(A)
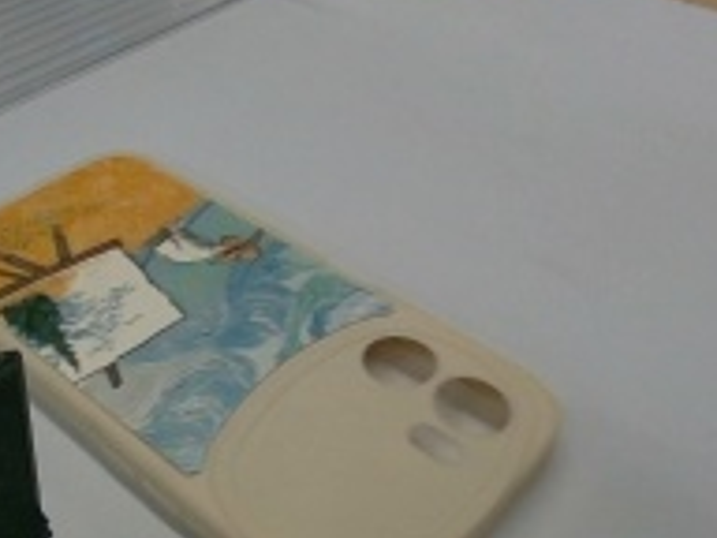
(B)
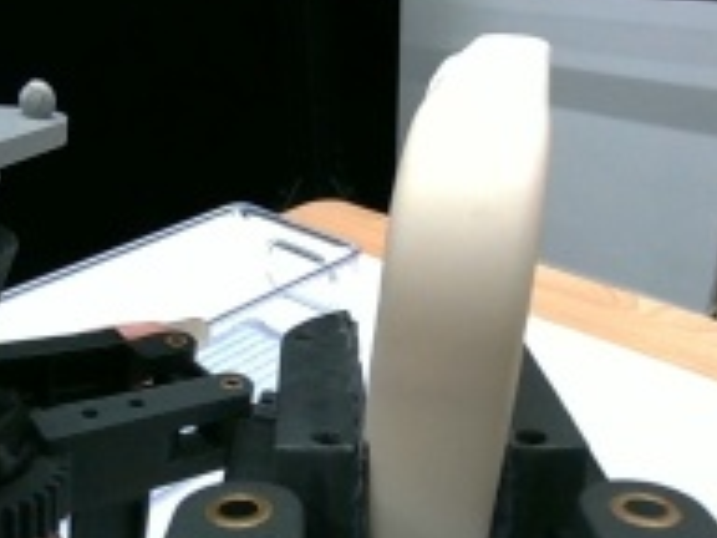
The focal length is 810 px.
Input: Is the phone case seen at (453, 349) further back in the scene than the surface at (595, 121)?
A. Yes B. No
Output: B. No
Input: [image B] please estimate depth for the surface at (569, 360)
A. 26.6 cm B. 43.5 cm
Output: B. 43.5 cm
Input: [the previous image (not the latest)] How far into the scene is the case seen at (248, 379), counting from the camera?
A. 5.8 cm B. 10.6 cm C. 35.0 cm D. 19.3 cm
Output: D. 19.3 cm
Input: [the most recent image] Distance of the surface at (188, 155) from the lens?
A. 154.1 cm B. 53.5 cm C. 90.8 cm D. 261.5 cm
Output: A. 154.1 cm
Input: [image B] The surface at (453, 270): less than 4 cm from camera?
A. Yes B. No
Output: B. No
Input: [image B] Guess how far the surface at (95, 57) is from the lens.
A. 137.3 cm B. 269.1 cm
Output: A. 137.3 cm
